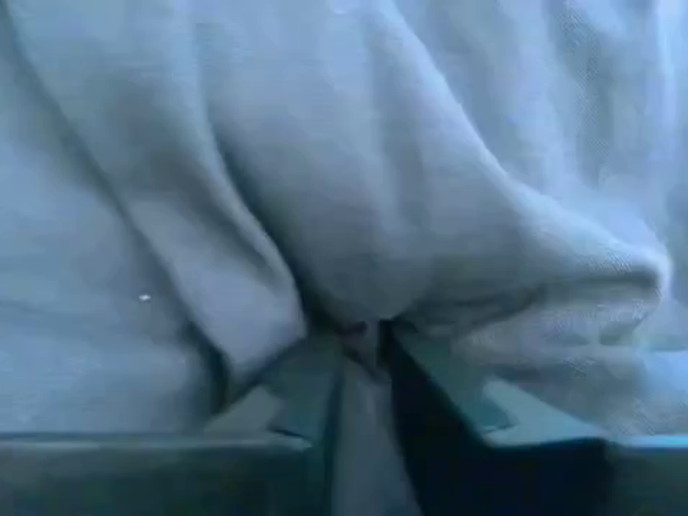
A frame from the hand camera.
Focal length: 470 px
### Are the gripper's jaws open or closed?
Closed or nearly closed, pinching fabric

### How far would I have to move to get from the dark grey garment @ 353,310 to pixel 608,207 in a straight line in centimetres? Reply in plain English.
~7.1 centimetres

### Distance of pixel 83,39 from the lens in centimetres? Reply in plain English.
I'd estimate 8.7 centimetres.

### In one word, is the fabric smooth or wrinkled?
Wrinkled

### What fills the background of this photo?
Loosely folded, pale bluish-grey cloth fills the background.

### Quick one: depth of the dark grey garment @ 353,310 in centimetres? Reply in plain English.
9.6 centimetres from the camera.

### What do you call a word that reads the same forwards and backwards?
A palindrome

